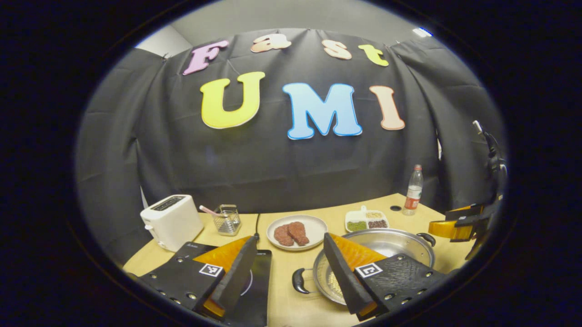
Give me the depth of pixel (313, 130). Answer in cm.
Approximately 64.4 centimetres.

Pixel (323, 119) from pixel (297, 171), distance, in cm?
I get 30.6 centimetres.

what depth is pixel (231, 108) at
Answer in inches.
Approximately 23.7 inches.

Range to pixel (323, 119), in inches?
Pixel (323, 119) sits about 25.3 inches away.

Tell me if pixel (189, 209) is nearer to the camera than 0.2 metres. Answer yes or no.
No

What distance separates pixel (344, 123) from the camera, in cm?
Somewhere near 65.1 centimetres.

